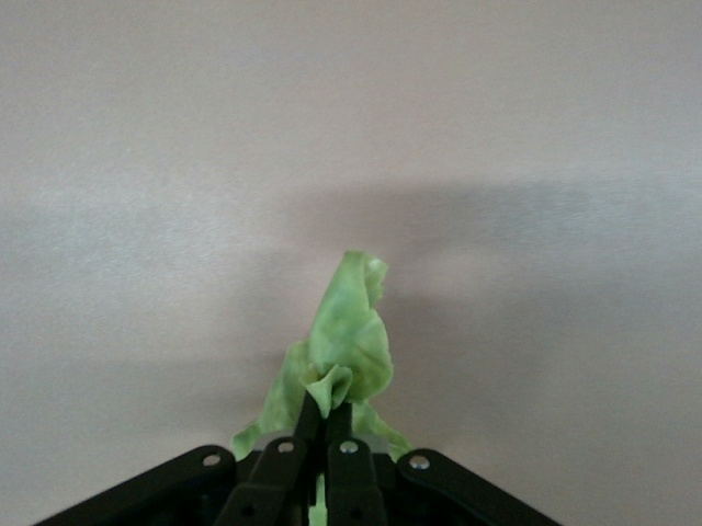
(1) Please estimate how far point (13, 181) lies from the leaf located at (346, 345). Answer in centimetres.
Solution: approximately 17.4 cm
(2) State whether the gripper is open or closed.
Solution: The gripper is closed, with its fingertips together.
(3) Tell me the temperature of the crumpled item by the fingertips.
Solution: I can't tell its temperature from a photo.
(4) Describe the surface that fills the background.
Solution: It is a plain, pale greyish surface with a slight sheen and soft, blurry shadows.
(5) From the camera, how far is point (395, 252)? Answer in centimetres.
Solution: approximately 20.6 cm
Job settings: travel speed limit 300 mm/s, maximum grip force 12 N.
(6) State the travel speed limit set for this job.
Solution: The travel speed limit is 300 mm/s.
